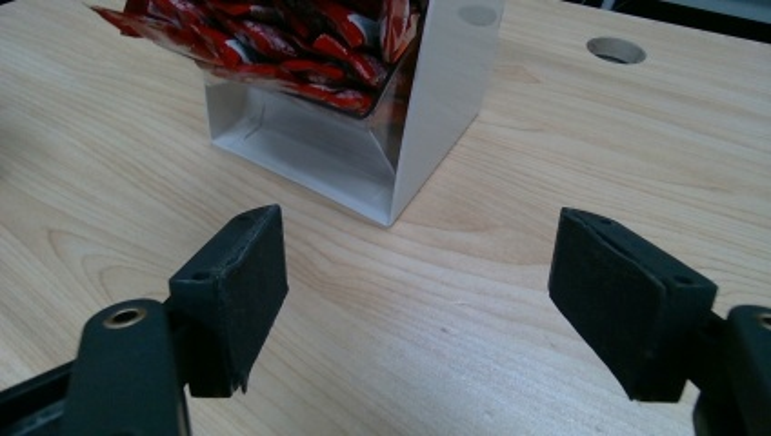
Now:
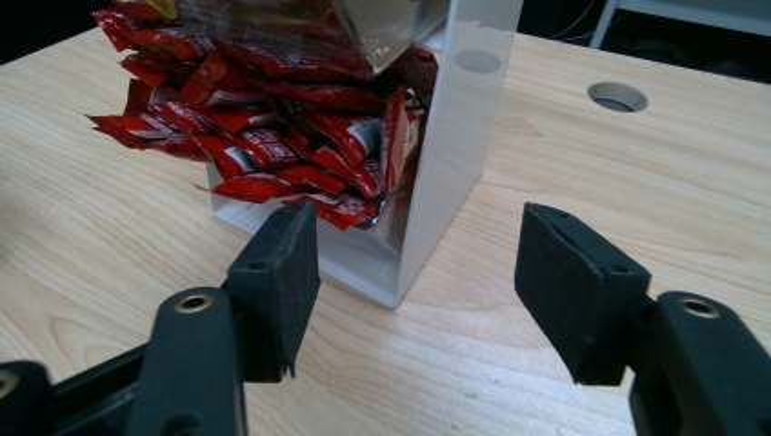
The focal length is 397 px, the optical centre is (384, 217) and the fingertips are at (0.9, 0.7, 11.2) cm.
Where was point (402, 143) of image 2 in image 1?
[400, 27]
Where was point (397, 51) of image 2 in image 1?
out of view
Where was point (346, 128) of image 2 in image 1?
[346, 14]
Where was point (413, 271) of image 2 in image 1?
[408, 194]
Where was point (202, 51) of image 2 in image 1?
out of view
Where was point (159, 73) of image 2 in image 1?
out of view
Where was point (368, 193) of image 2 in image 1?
[366, 80]
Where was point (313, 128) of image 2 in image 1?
[314, 9]
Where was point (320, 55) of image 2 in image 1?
out of view
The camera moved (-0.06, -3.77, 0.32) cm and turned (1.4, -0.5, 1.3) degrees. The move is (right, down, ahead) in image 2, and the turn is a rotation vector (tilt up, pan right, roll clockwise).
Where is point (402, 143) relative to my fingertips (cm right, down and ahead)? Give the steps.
In image 1: (400, 27)
Lens distortion: small
Corrected for the turn = (400, 27) rotated by (-1.4, 0.5, -1.3) degrees = (399, 38)
Parallax in y = 38 - 143 = -105 px
Pixels from centre = 38 - 217 = -179 px
Depth = (focal length * move down - pixels from centre * move ahead) / parallax = (397 * (-3.77) - (-179) * 0.32) / (-105) = (-1496.69 - (-57.28)) / (-105) = -1439.41 / (-105) = 13.7 cm
Right of the camera = (x - centre x) * depth / focal length = (402 - 384) * 13.7 / 397 = 0.6 cm
Down from the camera = (y - centre y) * depth / focal length = (143 - 217) * 13.7 / 397 = -2.6 cm
Offset = (right, down, depth) - fingertips = (0.6, -2.6, 13.7) - (0.9, 0.7, 11.2) = (-0.3, -3.3, 2.5) cm
Between the fingers? no
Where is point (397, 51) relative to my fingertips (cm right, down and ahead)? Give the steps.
In image 1: out of view, so can't triangulate
Depth by eye ≈ 12.1 cm
Right of the camera = (x - centre x) * depth / focal length = (397 - 384) * 12.1 / 397 = 0.4 cm
Down from the camera = (y - centre y) * depth / focal length = (51 - 217) * 12.1 / 397 = -5.1 cm
Offset = (right, down, depth) - fingertips = (0.4, -5.1, 12.1) - (0.9, 0.7, 11.2) = (-0.5, -5.8, 0.9) cm
Between the fingers? no
